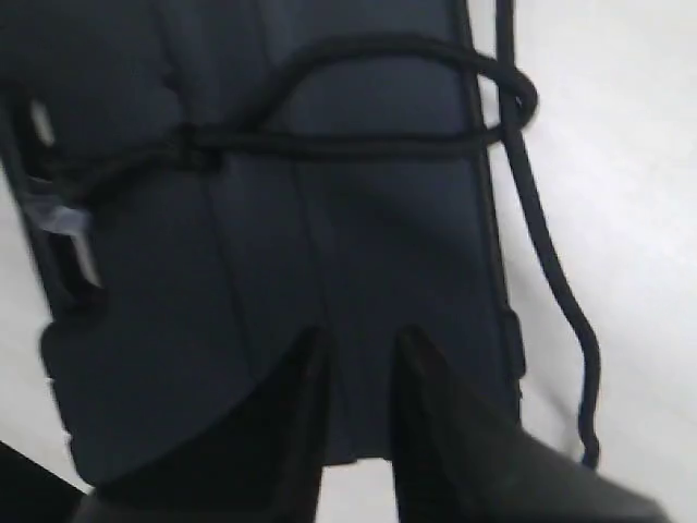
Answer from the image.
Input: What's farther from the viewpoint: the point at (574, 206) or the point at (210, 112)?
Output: point at (574, 206)
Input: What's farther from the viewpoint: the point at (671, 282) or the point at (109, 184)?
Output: point at (671, 282)
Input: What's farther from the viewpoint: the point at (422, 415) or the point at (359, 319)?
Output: point at (359, 319)
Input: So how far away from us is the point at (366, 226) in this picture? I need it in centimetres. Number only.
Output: 21.9
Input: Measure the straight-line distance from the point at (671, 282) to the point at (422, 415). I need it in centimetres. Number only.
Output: 23.9
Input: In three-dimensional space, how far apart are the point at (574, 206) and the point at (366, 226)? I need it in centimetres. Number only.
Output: 11.3
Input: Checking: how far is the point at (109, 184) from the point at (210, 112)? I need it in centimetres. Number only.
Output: 5.6
